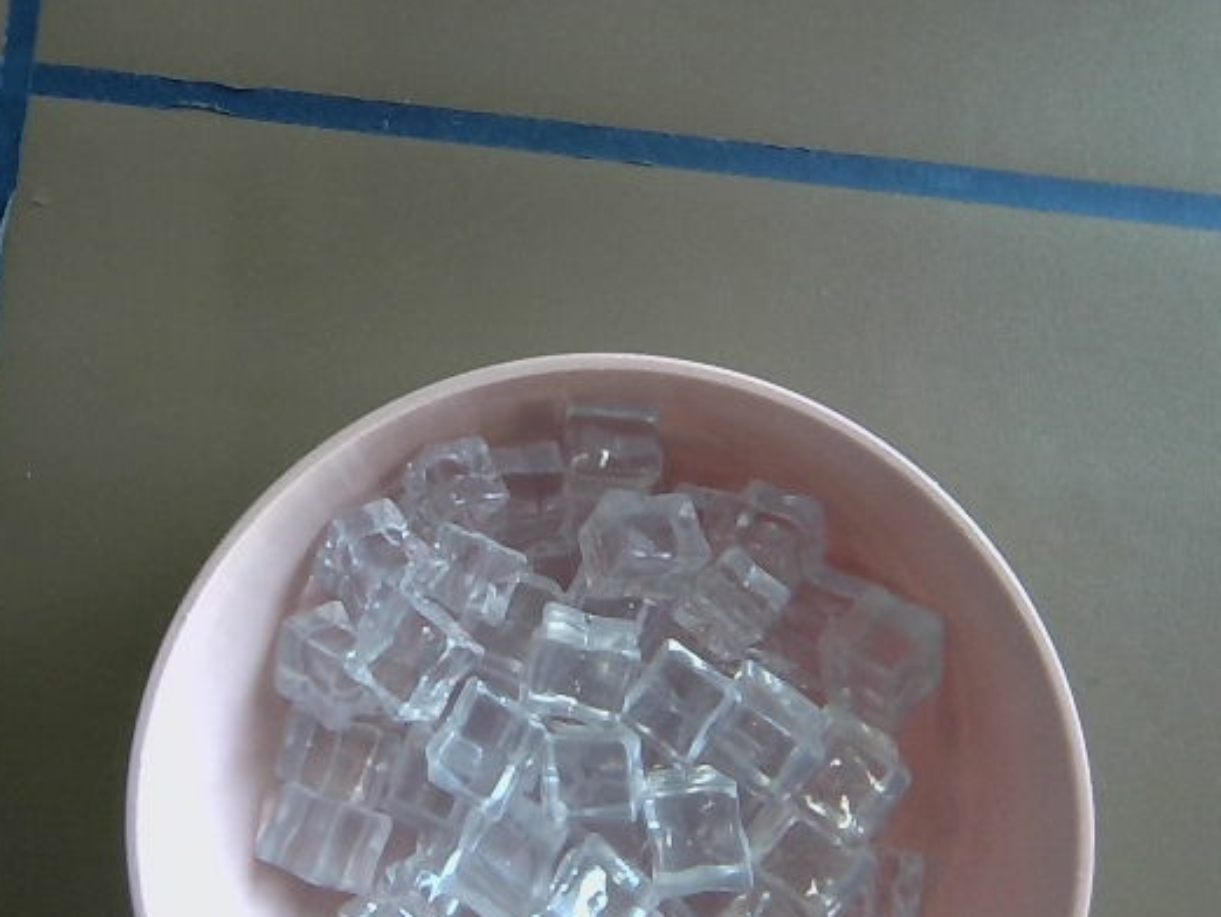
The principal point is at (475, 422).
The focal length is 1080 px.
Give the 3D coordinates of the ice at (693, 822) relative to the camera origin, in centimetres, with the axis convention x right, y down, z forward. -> (5.3, 9.7, 26.3)
